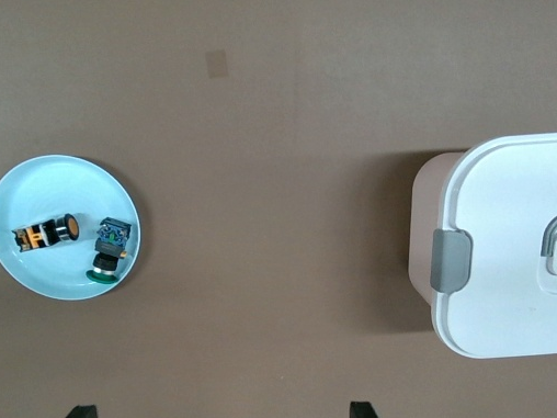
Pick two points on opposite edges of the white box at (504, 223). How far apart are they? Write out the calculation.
Physical span ≈ 23.2 cm
Opposite edges: (504, 137), (504, 358)
Span in the image = 358 - 137 = 221 px
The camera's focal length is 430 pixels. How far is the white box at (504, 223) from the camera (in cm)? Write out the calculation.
Depth = focal length × physical span / span in the image = 430 × 23.2 / 221 = 45.1 cm
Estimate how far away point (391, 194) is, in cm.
55.5
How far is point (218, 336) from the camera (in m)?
0.598
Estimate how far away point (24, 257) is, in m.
0.547
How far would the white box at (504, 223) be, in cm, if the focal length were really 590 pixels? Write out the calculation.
Depth = focal length × physical span / span in the image = 590 × 23.2 / 221 = 61.9 cm
